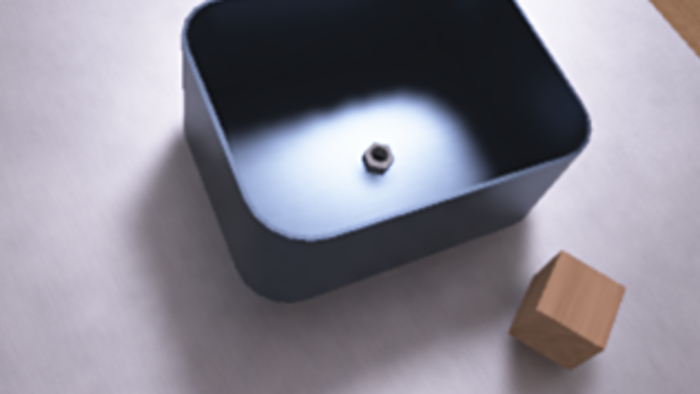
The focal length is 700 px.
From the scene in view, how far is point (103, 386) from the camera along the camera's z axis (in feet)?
1.046

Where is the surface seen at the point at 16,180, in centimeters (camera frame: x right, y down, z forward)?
(-15.8, -0.8, 35.6)

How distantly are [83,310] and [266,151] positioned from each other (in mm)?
119

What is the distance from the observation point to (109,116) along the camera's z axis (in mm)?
382

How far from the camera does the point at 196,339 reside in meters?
0.335

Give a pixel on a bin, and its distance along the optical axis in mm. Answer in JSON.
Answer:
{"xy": [359, 87], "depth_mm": 417}

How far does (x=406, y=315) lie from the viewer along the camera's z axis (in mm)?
358

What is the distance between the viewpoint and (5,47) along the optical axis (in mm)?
390

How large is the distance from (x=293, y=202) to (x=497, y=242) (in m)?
0.114

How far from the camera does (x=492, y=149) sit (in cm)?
41.4

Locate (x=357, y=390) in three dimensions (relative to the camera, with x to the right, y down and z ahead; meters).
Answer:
(0.005, 0.091, 0.336)

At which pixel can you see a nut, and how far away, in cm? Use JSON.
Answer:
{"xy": [384, 153], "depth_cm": 39.3}

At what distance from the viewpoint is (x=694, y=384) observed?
36.8 centimetres

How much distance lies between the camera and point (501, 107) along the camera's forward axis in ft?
1.363
